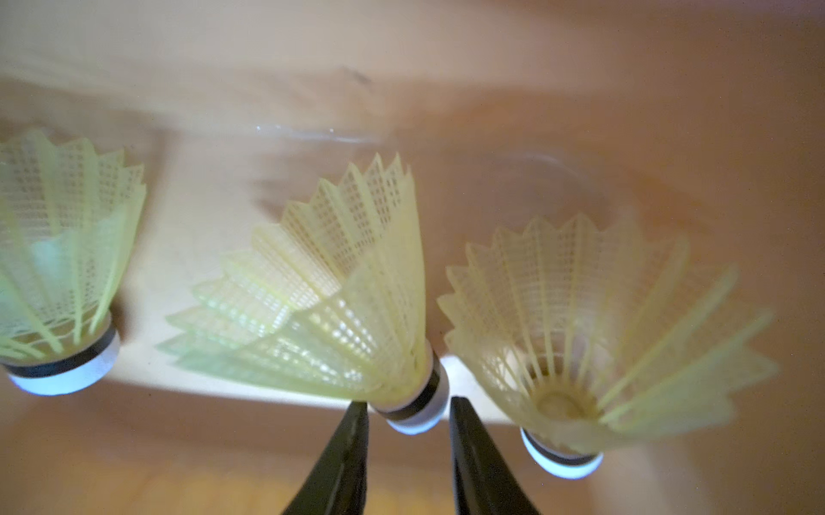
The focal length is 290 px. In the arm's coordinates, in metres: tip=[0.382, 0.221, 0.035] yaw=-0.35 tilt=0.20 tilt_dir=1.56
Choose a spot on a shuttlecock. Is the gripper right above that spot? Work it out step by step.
Shuttlecock: at (73, 197)
Spot straight below the gripper: (408, 416)
Error right in the picture: about -0.118 m
Error up in the picture: about 0.063 m
Picture right, in the arm's axes = (cos(yaw), sin(yaw)) = (cos(-0.35), sin(-0.35)) = (0.939, -0.343)
Picture up, in the arm's axes = (-sin(yaw), cos(yaw)) = (0.343, 0.939)
Move = error right * picture right + error up * picture up = -0.118 * (0.939, -0.343) + 0.063 * (0.343, 0.939) = (-0.089, 0.100) m
Target = tip + move = (0.382, 0.221) + (-0.089, 0.100) = (0.293, 0.321) m
Length of the move = sqrt((-0.089)^2 + 0.100^2) = 0.134 m
Lined up (within 0.02 m)? 0.134 >= 0.02, so no
